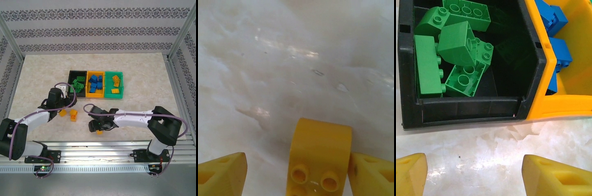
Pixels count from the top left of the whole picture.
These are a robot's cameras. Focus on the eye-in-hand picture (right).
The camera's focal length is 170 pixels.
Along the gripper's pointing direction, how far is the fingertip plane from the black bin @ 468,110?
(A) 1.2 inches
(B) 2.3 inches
B
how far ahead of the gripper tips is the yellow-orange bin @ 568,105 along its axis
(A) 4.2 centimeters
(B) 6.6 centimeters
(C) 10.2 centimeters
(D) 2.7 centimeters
C
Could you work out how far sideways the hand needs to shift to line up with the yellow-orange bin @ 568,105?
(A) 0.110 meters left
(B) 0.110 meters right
B
